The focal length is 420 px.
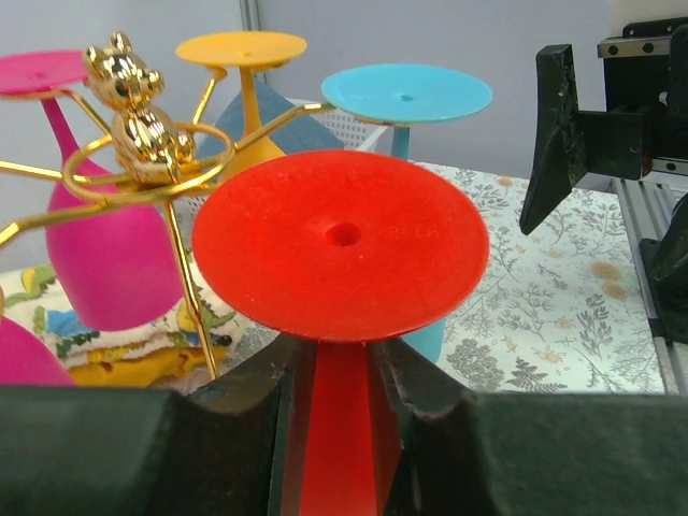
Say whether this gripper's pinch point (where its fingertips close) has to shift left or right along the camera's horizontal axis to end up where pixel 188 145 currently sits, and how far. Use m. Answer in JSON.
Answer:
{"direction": "left", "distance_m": 0.059}

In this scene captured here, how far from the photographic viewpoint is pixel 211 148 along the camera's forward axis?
623 mm

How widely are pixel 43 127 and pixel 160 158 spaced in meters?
0.473

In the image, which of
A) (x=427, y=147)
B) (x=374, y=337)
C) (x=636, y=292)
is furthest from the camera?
(x=427, y=147)

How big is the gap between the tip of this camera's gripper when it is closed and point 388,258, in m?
0.052

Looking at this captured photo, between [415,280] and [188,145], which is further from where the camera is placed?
[188,145]

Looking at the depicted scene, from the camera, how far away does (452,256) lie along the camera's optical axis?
0.103 m

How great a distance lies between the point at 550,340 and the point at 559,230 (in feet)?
0.776

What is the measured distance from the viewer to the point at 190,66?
0.707 metres

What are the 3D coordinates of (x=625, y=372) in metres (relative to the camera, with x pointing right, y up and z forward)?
(0.292, -0.114, 0.433)

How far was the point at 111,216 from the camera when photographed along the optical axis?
27.0 centimetres

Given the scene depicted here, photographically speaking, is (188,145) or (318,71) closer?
(188,145)

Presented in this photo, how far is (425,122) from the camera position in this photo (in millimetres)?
157

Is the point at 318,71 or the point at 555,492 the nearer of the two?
the point at 555,492

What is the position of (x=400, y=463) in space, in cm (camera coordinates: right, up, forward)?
(0.9, -3.2, 6.6)

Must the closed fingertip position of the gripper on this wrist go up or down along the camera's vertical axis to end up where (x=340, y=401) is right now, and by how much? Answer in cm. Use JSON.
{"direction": "down", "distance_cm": 2.1}

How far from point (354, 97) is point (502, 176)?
0.669 m

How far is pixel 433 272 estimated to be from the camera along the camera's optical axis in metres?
0.100

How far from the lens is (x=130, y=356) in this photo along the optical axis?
40.2 cm

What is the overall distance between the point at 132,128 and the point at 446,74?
0.456ft

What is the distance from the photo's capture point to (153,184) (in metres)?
0.159

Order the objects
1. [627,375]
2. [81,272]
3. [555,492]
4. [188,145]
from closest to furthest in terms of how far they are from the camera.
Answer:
[555,492] → [188,145] → [81,272] → [627,375]

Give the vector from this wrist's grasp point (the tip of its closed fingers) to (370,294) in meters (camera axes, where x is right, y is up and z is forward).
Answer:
(0.009, 0.012, -0.053)

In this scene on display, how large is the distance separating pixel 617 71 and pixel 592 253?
390mm

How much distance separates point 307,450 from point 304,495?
1.6 centimetres

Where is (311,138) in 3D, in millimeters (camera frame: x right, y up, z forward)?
(-59, 212, 705)

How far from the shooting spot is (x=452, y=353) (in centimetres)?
45.5
